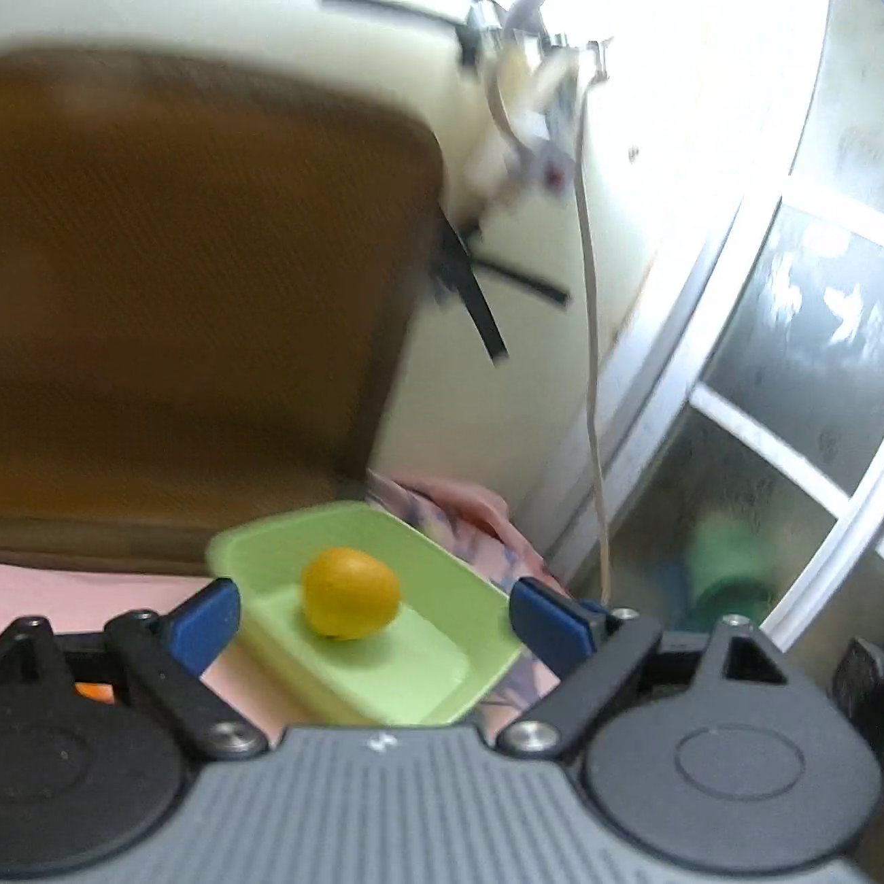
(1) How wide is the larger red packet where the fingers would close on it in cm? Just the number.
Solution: can't see any larger red packet
(2) Give the pixel coordinates of a light green plastic tub.
Solution: (x=438, y=558)
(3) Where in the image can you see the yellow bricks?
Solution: no yellow bricks visible
